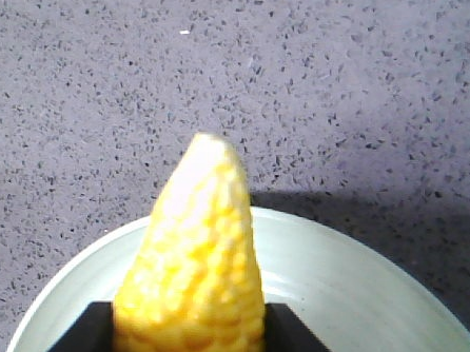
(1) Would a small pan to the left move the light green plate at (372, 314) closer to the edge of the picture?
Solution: yes
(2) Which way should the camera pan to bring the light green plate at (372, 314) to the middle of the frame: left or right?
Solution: right
